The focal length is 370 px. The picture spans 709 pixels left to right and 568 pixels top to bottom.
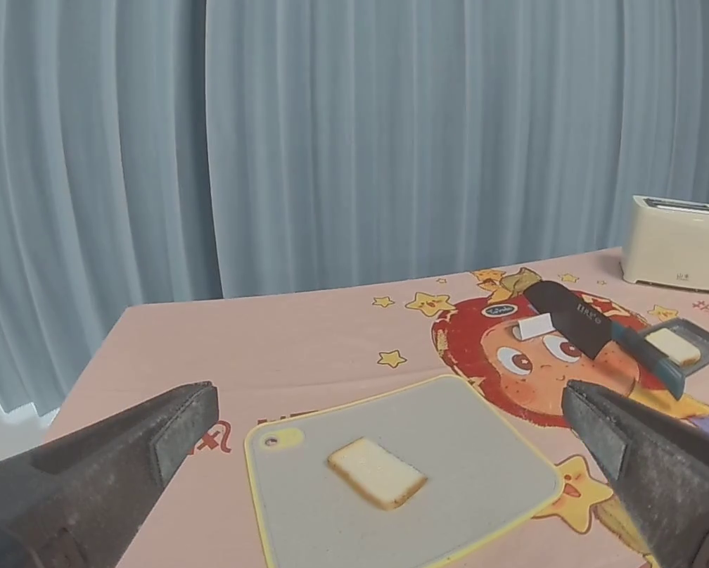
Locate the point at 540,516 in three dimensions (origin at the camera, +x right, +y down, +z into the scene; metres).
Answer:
(0.152, 0.204, 0.271)

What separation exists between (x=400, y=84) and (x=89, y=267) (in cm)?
116.3

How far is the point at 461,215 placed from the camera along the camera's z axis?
48.22 inches

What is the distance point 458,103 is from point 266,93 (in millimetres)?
612

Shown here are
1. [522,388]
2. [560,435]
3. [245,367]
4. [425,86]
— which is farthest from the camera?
[425,86]

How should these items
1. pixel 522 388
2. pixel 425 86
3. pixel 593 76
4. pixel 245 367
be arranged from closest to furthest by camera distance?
pixel 522 388 → pixel 245 367 → pixel 425 86 → pixel 593 76

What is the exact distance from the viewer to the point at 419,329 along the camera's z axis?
0.559 m

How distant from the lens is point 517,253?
1401 mm

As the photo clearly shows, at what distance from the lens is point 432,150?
1.115m

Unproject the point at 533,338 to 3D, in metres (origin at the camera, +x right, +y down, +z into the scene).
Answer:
(0.260, 0.088, 0.508)

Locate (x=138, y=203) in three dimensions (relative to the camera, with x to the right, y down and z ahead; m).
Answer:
(-0.653, -0.219, 0.999)

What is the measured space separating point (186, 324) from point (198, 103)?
0.692 metres

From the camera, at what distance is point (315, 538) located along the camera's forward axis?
0.893 feet

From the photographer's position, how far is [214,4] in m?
0.781

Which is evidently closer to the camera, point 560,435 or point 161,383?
point 560,435

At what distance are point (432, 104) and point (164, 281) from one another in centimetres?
102.9

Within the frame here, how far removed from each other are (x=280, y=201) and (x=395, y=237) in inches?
15.74

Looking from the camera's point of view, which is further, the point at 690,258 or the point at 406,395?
the point at 690,258

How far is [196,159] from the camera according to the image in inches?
38.67

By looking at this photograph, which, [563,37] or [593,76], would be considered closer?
[563,37]

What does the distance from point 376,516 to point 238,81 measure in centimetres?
105.5

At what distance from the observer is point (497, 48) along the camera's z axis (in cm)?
101.3

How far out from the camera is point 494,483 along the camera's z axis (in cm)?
30.7
